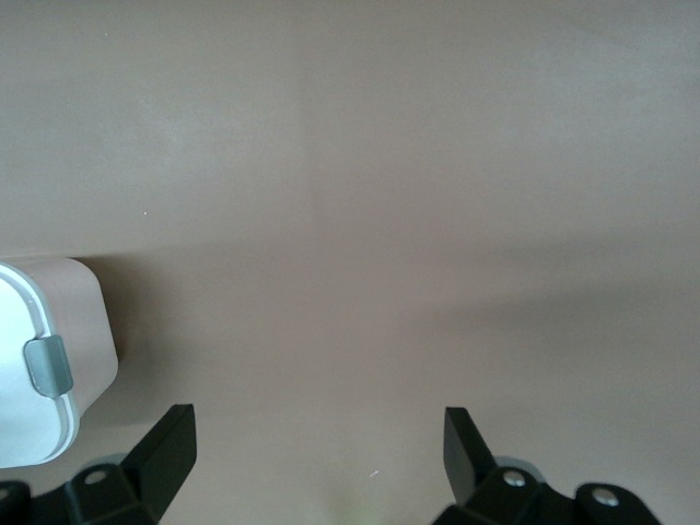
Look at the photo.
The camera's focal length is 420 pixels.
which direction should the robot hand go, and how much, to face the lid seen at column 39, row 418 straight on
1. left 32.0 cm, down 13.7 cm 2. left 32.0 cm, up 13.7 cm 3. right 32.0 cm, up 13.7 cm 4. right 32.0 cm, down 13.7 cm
1
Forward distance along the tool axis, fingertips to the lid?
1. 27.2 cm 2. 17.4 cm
1
